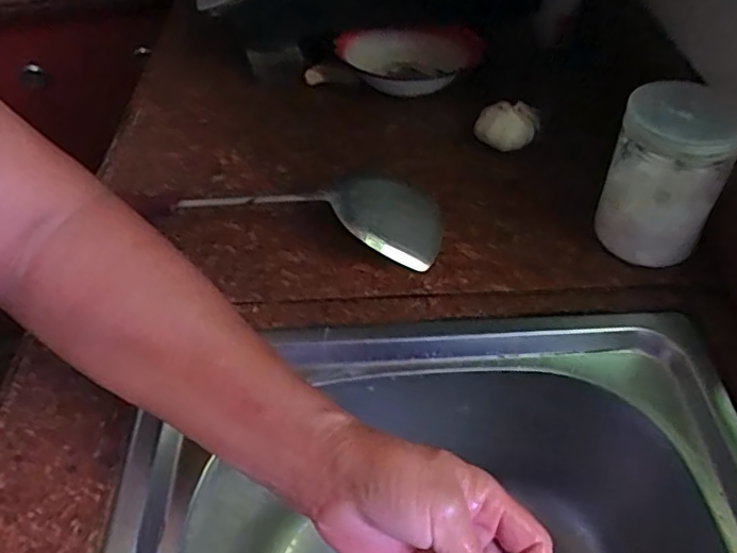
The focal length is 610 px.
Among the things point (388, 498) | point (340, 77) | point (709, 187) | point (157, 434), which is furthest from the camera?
point (340, 77)

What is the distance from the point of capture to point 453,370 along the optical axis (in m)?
0.44

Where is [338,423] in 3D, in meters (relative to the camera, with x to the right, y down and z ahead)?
(-0.015, 0.074, 0.311)

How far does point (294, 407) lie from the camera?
1.022 ft

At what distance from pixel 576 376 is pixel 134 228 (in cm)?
30.5

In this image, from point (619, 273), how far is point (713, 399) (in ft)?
0.39

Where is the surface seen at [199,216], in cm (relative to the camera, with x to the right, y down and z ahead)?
(-14.3, -5.1, 53.2)

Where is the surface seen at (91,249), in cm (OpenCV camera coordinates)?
(-13.7, -1.4, 31.6)

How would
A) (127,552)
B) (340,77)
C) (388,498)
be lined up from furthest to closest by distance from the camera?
(340,77)
(127,552)
(388,498)

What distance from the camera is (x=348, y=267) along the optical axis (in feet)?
1.59

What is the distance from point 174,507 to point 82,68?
0.93m

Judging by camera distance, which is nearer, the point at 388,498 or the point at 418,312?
the point at 388,498

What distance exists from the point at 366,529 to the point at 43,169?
0.778 ft

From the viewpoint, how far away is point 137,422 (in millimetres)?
395

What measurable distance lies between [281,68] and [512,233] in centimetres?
33.1

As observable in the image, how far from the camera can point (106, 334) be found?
317 millimetres

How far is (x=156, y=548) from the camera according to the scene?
352 millimetres

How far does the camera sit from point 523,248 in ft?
1.62

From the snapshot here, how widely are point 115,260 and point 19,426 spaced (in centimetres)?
15.8

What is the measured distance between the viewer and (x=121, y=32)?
1038mm

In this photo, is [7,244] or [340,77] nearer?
[7,244]

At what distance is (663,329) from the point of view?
1.443ft

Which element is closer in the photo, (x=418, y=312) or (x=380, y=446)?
(x=380, y=446)
